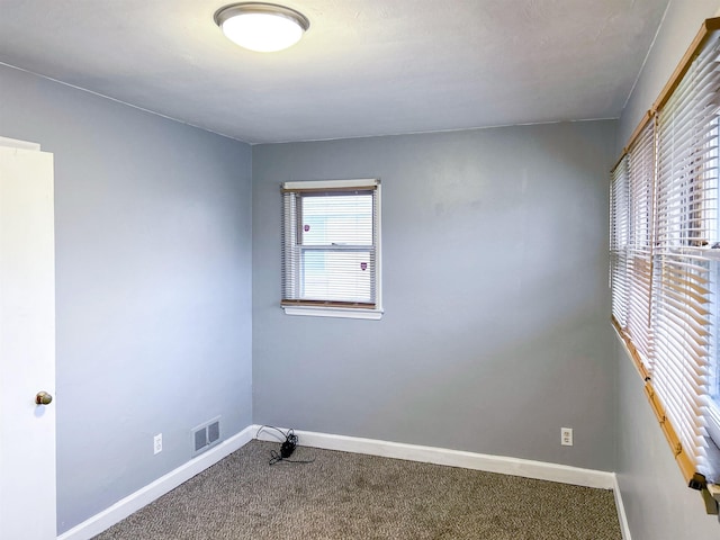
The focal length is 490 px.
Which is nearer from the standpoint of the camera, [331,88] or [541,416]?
[331,88]

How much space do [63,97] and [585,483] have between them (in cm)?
380

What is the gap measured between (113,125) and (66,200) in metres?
0.53

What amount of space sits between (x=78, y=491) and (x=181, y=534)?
0.59m

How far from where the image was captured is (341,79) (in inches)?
94.8

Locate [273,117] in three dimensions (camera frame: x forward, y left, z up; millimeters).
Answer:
(3135, 546, 968)

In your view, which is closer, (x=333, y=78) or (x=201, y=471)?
(x=333, y=78)

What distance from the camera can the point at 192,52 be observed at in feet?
6.79

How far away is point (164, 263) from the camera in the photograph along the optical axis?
3.14 metres

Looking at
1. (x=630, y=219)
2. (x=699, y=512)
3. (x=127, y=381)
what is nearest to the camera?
(x=699, y=512)

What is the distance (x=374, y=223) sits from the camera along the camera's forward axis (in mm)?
3688

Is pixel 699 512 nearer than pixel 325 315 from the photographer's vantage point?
Yes

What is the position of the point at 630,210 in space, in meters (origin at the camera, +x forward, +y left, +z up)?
(2.36, -1.29, 0.28)

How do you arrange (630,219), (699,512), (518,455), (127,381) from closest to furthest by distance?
(699,512) < (630,219) < (127,381) < (518,455)

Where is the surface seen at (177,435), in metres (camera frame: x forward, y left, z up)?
(3.26, 1.21, -1.09)

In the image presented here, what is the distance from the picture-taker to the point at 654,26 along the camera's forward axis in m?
1.80

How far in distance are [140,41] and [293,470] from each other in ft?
9.20

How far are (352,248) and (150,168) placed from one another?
1499 mm

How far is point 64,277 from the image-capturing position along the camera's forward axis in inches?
98.1

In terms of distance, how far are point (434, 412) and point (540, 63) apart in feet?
7.91

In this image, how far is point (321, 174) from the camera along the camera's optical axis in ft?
12.5

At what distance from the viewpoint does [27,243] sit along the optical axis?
7.11ft

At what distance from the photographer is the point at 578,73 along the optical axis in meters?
2.32
